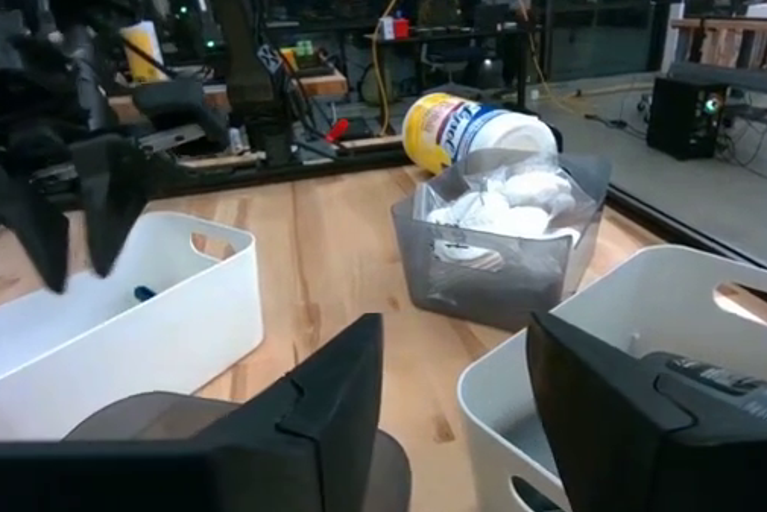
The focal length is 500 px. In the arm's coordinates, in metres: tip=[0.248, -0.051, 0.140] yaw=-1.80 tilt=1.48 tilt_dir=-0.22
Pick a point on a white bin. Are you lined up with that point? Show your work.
White bin: pixel (58, 354)
Spot straight below the gripper: below the picture
Gap right in the picture ≈ -0.200 m
Gap up in the picture ≈ 0.109 m
Picture right, in the arm's axes = (cos(yaw), sin(yaw)) = (cos(-1.80), sin(-1.80)) = (-0.227, -0.974)
Picture up, in the arm's axes = (-sin(yaw), cos(yaw)) = (0.974, -0.227)
Move = gap right · picture right + gap up · picture up = -0.200 · (-0.227, -0.974) + 0.109 · (0.974, -0.227) = (0.152, 0.170) m
Target = tip + move = (0.248, -0.051) + (0.152, 0.170) = (0.400, 0.119) m
Distance to move = √(0.152² + 0.170²) = 0.228 m
Lined up (within 0.02 m)? 0.228 ≥ 0.02, so no
